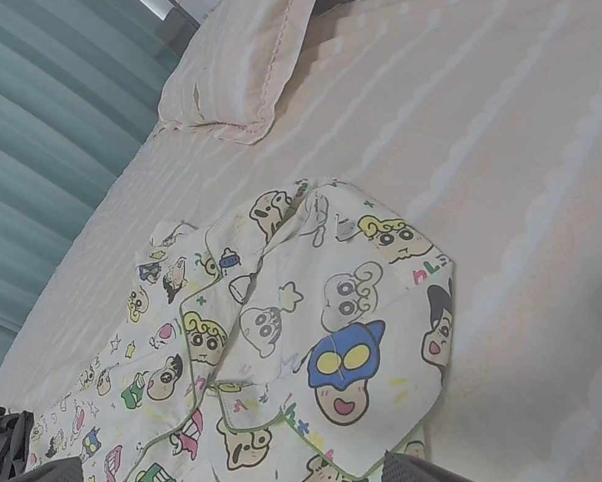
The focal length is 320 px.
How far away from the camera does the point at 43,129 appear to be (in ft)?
3.692

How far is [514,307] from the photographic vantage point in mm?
157

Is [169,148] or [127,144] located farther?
[127,144]

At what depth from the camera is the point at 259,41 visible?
46.7 cm

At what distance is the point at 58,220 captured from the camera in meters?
1.268

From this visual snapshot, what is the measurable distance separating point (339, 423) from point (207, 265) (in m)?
0.192

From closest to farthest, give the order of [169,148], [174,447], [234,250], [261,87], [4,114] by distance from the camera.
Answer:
[174,447]
[234,250]
[261,87]
[169,148]
[4,114]

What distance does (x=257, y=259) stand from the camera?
27.0cm

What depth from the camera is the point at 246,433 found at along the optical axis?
18.3cm

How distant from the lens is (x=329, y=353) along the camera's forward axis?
0.549 ft

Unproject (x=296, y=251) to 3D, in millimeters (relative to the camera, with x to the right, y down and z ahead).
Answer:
(-3, 8, 252)

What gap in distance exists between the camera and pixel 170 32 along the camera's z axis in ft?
3.945

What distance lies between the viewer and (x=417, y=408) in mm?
140

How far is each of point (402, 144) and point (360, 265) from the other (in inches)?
5.02

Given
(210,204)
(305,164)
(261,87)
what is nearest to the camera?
(305,164)

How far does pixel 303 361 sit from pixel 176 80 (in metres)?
0.878

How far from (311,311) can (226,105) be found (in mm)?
409

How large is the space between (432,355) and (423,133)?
0.629 ft

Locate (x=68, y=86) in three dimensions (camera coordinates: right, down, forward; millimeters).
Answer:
(-980, -750, 1143)

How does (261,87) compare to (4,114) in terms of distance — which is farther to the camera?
(4,114)

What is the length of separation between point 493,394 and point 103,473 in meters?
0.347

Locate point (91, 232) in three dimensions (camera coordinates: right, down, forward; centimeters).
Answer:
(-67.5, -5.0, 90.5)

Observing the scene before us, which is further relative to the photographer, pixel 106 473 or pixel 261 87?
pixel 261 87
